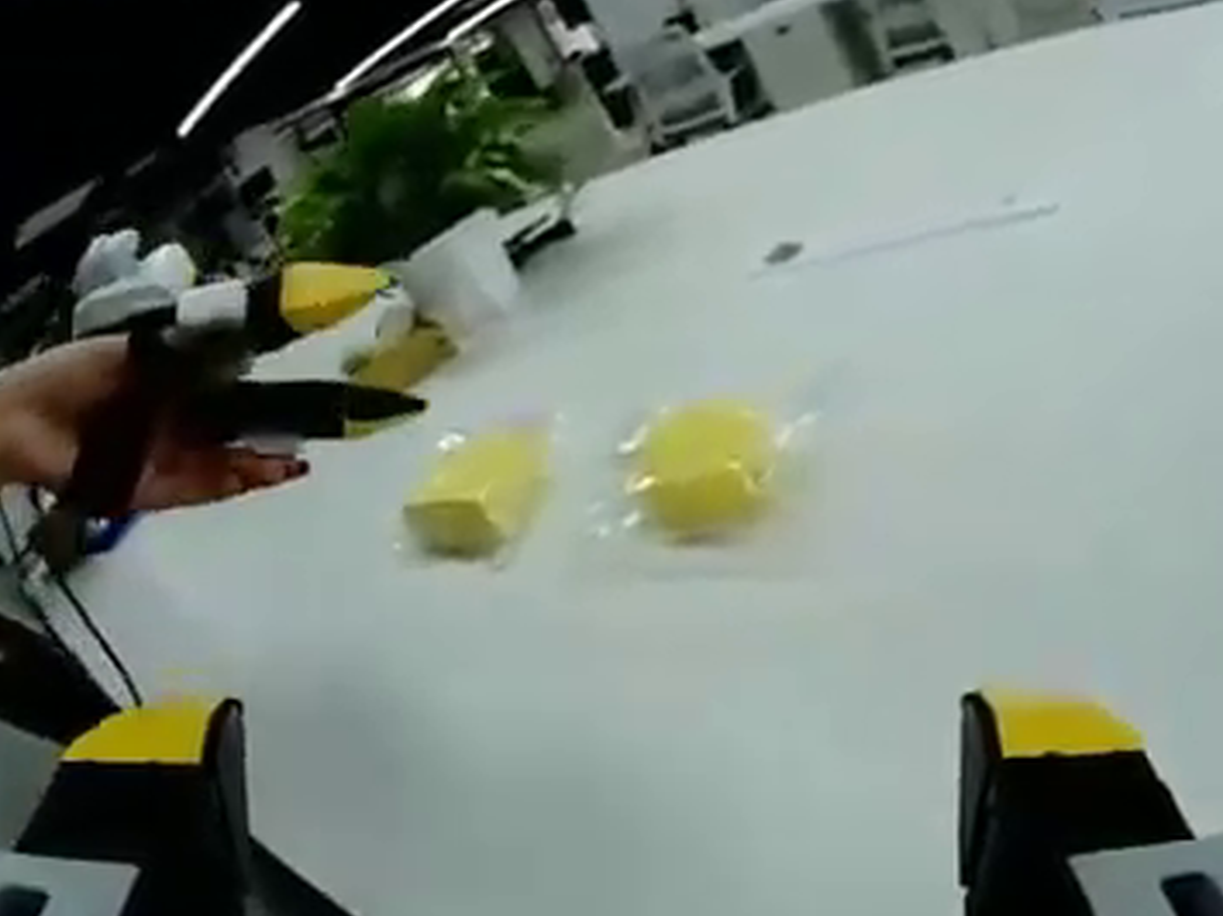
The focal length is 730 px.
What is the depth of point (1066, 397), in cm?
32.2
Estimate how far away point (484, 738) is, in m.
0.334
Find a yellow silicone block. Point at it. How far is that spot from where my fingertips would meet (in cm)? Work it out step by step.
Where the fingertips would meet: pixel (661, 685), depth ≈ 12.8 cm
Yellow silicone block: pixel (707, 459), depth ≈ 37.9 cm
Forward = object depth - fingertip depth = 37.9 - 12.8 = 25.1 cm
Right of the fingertips ≈ 4.5 cm
Down from the fingertips ≈ -1.8 cm
Total distance = √(forward² + right² + down²) = √(25.1² + 4.5² + (-1.8)²) = 25.6 cm
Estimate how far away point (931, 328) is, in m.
0.434
